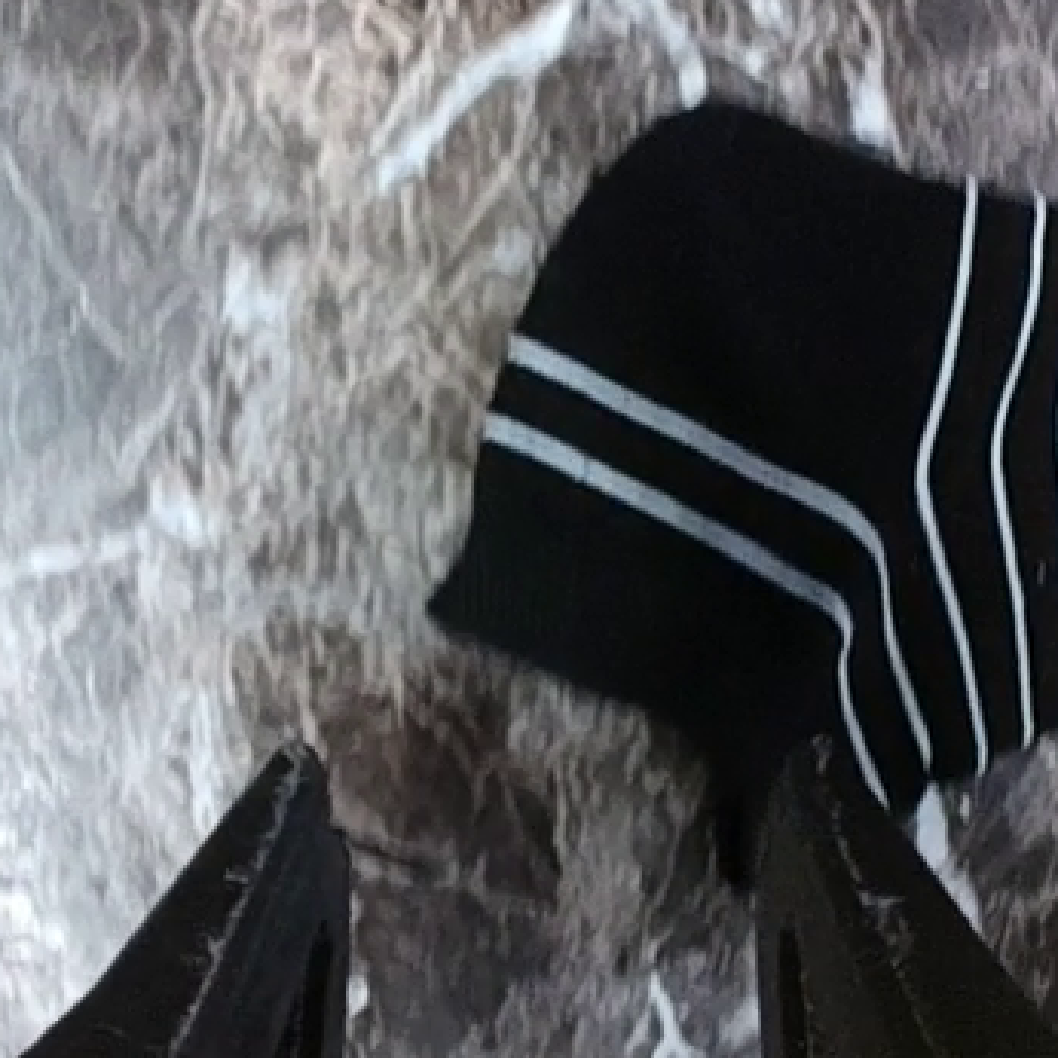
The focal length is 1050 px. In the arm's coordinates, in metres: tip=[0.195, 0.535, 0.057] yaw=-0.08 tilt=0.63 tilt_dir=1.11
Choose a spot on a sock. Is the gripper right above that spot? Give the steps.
Sock: at (909, 466)
Going straight down, the gripper lands at: (463, 683)
Offset right in the picture: about 0.057 m
Offset up in the picture: about 0.025 m
Picture right, in the arm's axes = (cos(yaw), sin(yaw)) = (cos(-0.08), sin(-0.08)) = (0.997, -0.080)
Picture up, in the arm's axes = (-sin(yaw), cos(yaw)) = (0.080, 0.997)
Move = offset right * picture right + offset up * picture up = 0.057 * (0.997, -0.080) + 0.025 * (0.080, 0.997) = (0.059, 0.020) m
Goal = tip + move = (0.195, 0.535) + (0.059, 0.020) = (0.254, 0.555) m
Distance to move = sqrt(0.059^2 + 0.020^2) = 0.062 m
Lined up (within 0.02 m)? 0.062 >= 0.02, so no
